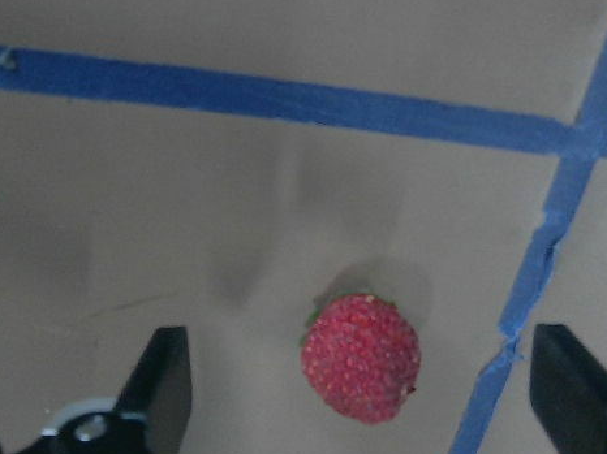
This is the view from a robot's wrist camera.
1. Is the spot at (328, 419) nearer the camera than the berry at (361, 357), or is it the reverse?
The berry at (361, 357) is in front.
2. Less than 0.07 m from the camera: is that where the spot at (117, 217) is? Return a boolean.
False
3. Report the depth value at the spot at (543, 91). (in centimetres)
14.4 cm from the camera.
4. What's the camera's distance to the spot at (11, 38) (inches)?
About 5.0 in.
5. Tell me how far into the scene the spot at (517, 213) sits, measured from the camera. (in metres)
The camera is 0.160 m from the spot at (517, 213).
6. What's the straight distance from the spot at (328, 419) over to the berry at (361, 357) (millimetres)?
They're about 51 mm apart.
